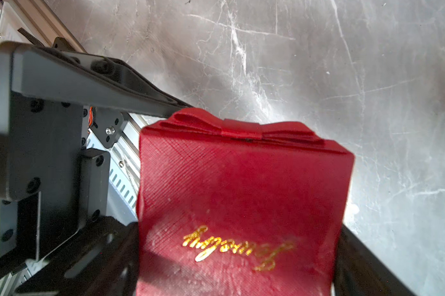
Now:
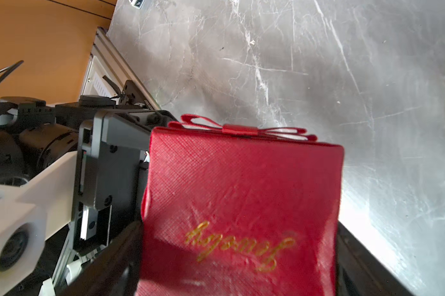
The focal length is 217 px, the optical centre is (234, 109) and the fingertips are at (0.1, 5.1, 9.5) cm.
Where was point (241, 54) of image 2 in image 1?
[214, 11]
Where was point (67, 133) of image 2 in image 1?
out of view
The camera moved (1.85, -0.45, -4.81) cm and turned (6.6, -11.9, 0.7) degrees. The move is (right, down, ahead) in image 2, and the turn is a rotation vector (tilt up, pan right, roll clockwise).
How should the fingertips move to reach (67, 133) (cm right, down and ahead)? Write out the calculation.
Same point in image 1: out of view, so can't triangulate
Depth by eye ≈ 21.4 cm
Right of the camera = (x − centre x) × depth / focal length = (67 − 234) × 21.4 / 217 = -16.5 cm
Down from the camera = (y − centre y) × depth / focal length = (133 − 109) × 21.4 / 217 = 2.4 cm
Offset = (right, down, depth) − fingertips = (-16.5, 2.4, 21.4) − (0.1, 5.1, 9.5) = (-16.6, -2.7, 11.9) cm
Is that point where the fingertips would close? no
